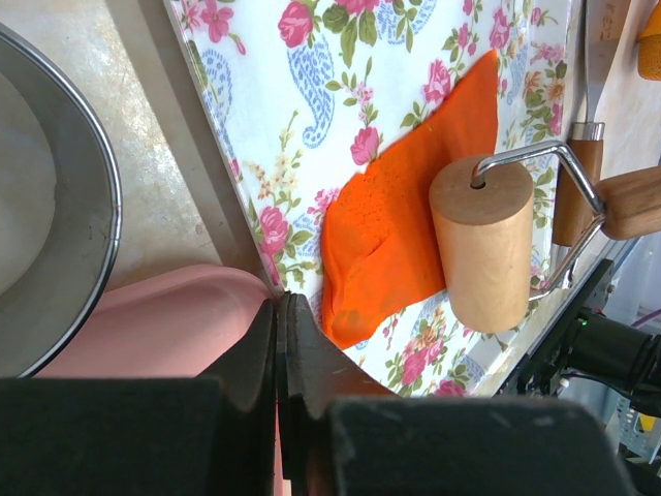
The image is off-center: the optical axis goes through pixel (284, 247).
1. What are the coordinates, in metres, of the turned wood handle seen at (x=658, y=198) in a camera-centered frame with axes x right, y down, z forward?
(0.164, -0.022, 0.194)
